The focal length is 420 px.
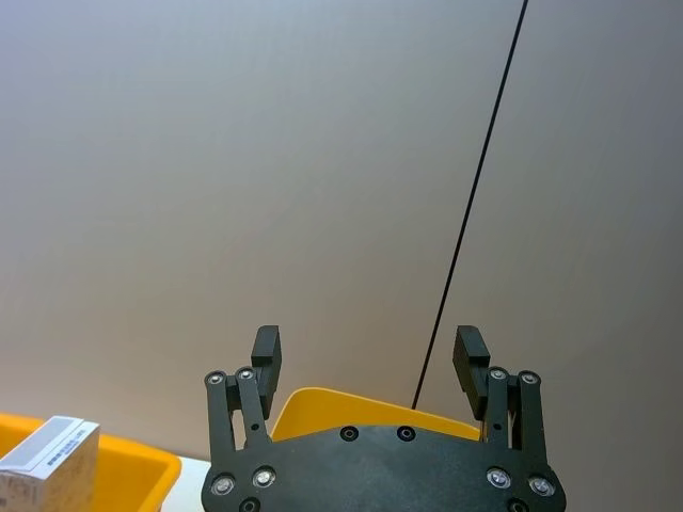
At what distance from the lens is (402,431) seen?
12.0cm

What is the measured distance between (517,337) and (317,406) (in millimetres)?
217

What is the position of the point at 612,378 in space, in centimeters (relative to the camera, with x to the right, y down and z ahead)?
(28.8, 13.1, 44.6)

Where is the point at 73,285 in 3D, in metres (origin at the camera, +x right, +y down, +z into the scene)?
(-0.269, 0.029, 0.413)

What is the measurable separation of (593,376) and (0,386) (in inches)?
24.60

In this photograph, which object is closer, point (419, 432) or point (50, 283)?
point (419, 432)

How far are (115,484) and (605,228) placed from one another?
1.640ft

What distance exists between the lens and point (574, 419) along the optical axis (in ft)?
1.489

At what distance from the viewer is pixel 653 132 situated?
400 mm

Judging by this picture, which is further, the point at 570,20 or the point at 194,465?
the point at 194,465

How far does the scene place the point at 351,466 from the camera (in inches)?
4.27

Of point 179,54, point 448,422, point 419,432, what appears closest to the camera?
point 419,432

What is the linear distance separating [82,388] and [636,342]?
23.00 inches

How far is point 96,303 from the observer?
417mm

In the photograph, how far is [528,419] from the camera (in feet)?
0.435

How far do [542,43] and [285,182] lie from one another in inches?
10.75

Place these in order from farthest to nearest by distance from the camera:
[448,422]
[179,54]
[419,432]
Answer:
1. [448,422]
2. [179,54]
3. [419,432]

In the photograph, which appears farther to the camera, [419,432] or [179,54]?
[179,54]

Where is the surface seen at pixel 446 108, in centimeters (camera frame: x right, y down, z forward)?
(9.8, -14.0, 39.5)

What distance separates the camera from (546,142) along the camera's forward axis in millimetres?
401

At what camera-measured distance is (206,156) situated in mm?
397

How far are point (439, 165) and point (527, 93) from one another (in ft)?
0.348

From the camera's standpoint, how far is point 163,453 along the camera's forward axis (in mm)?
338
